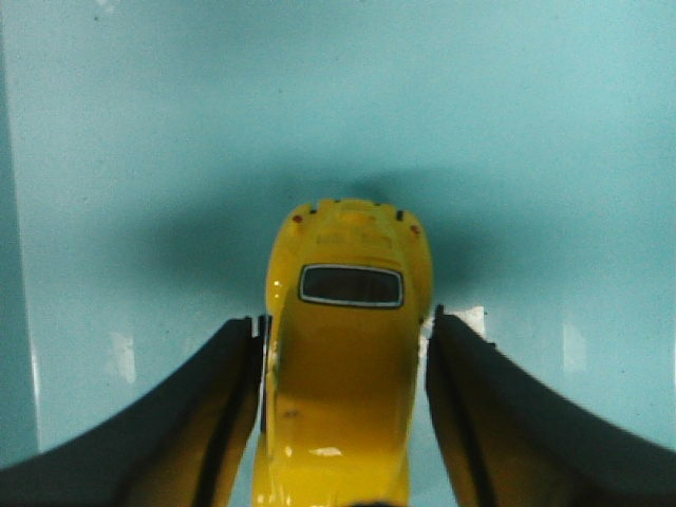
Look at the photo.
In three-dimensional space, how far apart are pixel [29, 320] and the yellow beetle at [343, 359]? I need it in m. 0.119 meters.
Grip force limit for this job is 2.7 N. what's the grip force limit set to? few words 2.7 N
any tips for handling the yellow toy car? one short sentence Grip it gently by its sides, since the glossy surface could slip or scratch.
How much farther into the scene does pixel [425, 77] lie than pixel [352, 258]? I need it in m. 0.047 meters.
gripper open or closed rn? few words Partly open, fingers apart
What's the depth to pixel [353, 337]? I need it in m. 0.115 meters.
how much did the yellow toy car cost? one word Unknown
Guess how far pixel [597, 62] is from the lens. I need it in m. 0.175 meters.
